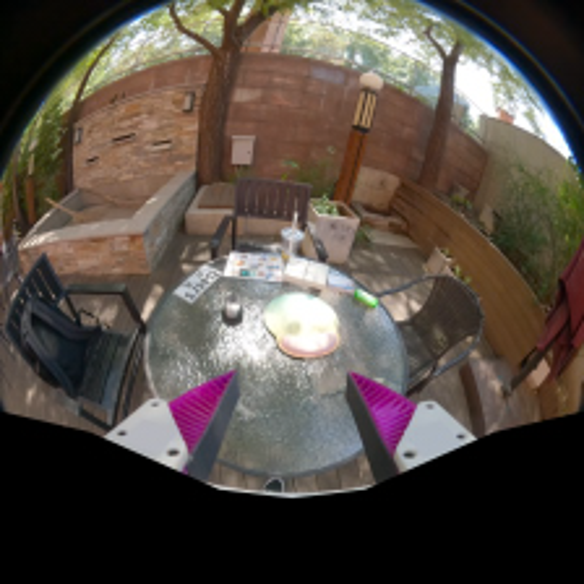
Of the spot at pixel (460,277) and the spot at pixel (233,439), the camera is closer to the spot at pixel (233,439).
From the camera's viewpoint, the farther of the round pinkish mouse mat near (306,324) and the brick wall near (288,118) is the brick wall.
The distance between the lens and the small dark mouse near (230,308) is 2 ft.
